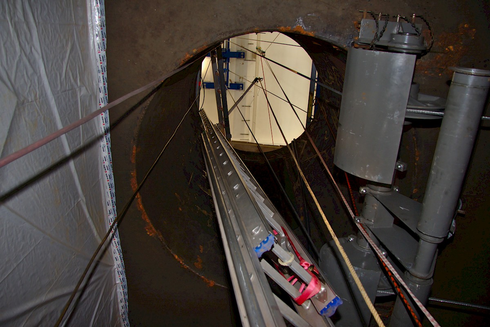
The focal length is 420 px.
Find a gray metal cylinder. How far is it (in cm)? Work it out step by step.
Location: (373, 113)
Edges: (363, 177), (381, 52)
Span in the image = sqrt((381 - 363)**2 + (177 - 52)**2) = 126 px
Physical span ~ 72.6 cm
Distance = focal length * physical span / span in the image = 420 * 72.6 / 126 = 242.0 cm
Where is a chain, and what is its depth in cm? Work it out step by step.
Location: (377, 29)
Edges: (370, 11), (374, 47)
Span in the image = sqrt((374 - 370)**2 + (47 - 11)**2) = 36 px
Physical span ~ 20.8 cm
Distance = focal length * physical span / span in the image = 420 * 20.8 / 36 = 242.7 cm
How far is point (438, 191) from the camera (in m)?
2.225
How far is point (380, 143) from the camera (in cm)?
238.0
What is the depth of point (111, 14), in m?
2.851
